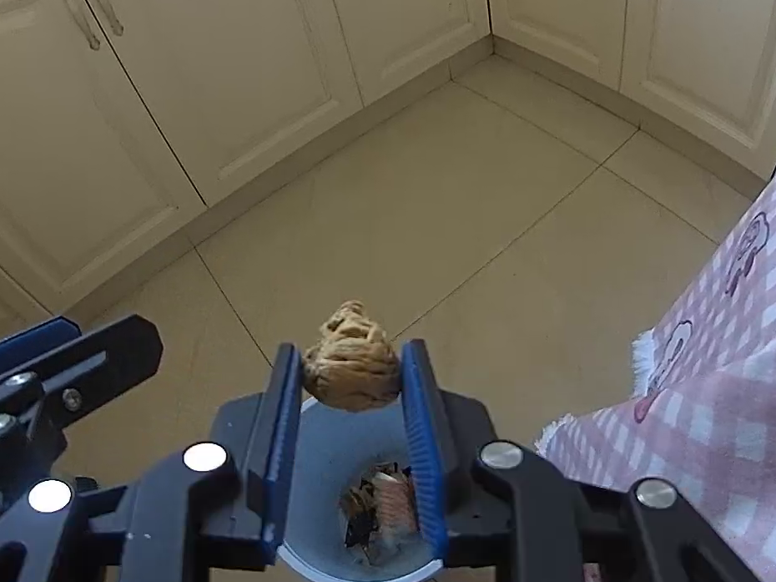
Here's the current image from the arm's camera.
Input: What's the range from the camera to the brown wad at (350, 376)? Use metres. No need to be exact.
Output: 0.12 m
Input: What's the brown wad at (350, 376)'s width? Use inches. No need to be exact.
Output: 1 in
